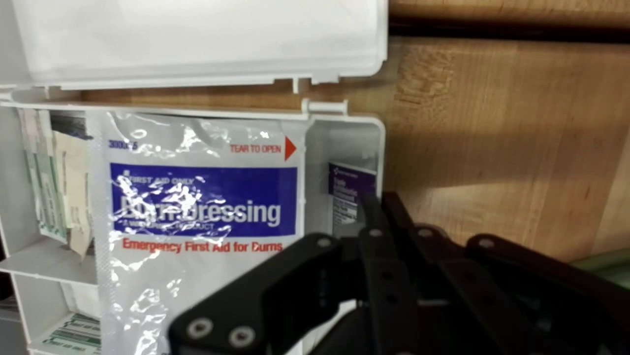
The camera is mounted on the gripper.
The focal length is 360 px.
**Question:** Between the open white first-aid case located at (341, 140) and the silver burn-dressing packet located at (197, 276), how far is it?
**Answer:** approximately 100 millimeters

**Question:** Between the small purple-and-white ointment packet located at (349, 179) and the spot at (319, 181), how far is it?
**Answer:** approximately 16 millimeters

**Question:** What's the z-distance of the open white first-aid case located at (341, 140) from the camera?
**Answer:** approximately 193 millimeters

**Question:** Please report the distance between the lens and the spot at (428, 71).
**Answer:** approximately 182 millimeters

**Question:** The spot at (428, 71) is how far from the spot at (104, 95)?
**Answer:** approximately 196 millimeters

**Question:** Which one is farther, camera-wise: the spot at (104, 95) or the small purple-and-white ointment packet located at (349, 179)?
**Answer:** the spot at (104, 95)

